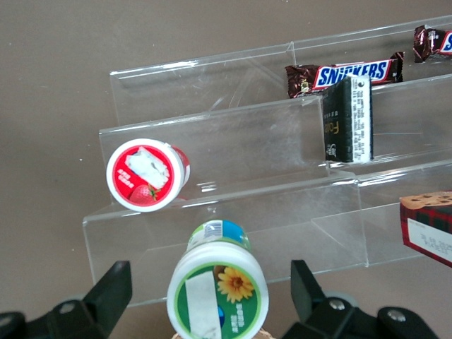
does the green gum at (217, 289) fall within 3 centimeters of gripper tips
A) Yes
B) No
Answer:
A
